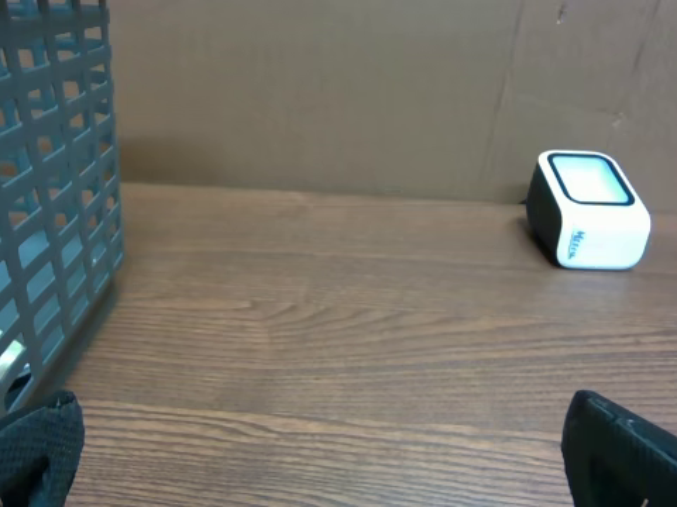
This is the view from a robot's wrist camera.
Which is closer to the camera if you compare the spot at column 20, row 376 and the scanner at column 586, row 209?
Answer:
spot at column 20, row 376
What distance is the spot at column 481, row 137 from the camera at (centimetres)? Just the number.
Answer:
58.6
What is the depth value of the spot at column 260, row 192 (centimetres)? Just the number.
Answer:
61.4
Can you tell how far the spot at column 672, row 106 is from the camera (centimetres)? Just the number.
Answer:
56.0
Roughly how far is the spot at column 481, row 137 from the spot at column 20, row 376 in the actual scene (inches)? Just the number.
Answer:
21.2
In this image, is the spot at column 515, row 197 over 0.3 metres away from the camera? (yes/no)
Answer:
Yes
